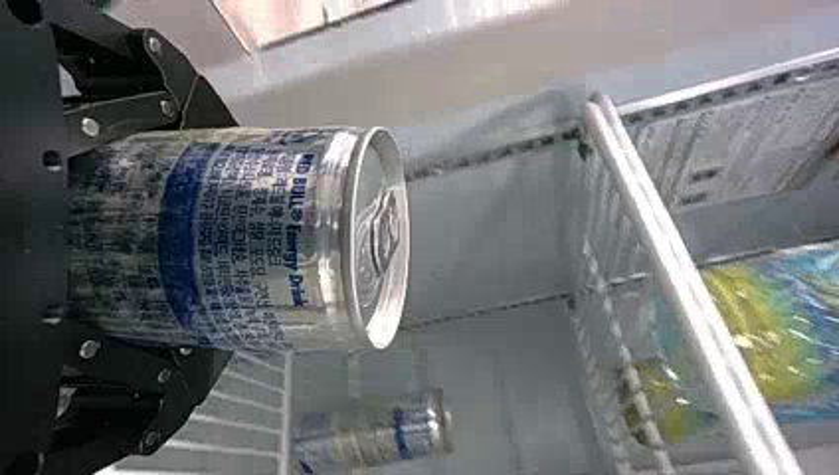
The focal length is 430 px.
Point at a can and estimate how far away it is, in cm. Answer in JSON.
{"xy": [240, 232], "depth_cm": 9.9}
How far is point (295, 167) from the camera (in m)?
0.10
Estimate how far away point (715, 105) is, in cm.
27.1
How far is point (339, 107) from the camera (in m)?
0.24
